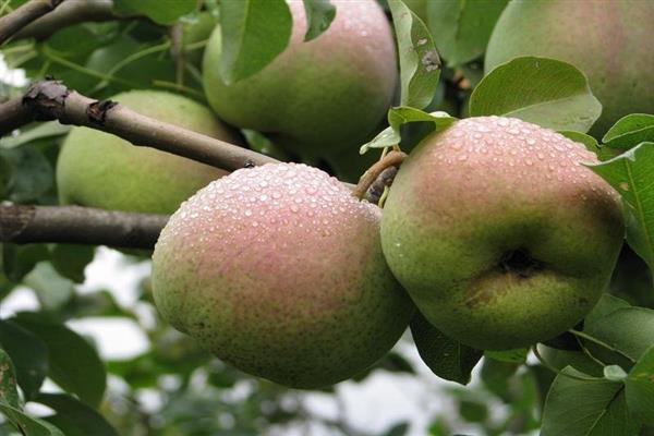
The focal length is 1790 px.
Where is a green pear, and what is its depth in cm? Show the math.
Pixel: (281, 277)
Edges: (166, 227), (403, 329)
Apparent size = √((403 − 166)² + (329 − 227)²) = 258 px
Physical size ≈ 8.1 cm
Distance = focal length × physical size ÷ apparent size = 1790 × 8.1 ÷ 258 = 56.2 cm
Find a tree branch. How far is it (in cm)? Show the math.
Pixel: (126, 126)
Edges: (0, 105), (277, 161)
Apparent size = √((277 − 0)² + (161 − 105)²) = 283 px
Physical size ≈ 9.8 cm
Distance = focal length × physical size ÷ apparent size = 1790 × 9.8 ÷ 283 = 62.0 cm
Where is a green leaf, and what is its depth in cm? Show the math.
Pixel: (537, 94)
Edges: (476, 87), (601, 105)
Apparent size = √((601 − 476)² + (105 − 87)²) = 126 px
Physical size ≈ 4.2 cm
Distance = focal length × physical size ÷ apparent size = 1790 × 4.2 ÷ 126 = 59.7 cm
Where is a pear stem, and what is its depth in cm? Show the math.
Pixel: (378, 177)
Edges: (359, 198), (401, 152)
Apparent size = √((401 − 359)² + (198 − 152)²) = 62 px
Physical size ≈ 2.1 cm
Distance = focal length × physical size ÷ apparent size = 1790 × 2.1 ÷ 62 = 60.6 cm
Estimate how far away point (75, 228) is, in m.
0.73
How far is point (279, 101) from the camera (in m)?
0.76
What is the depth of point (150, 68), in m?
0.82
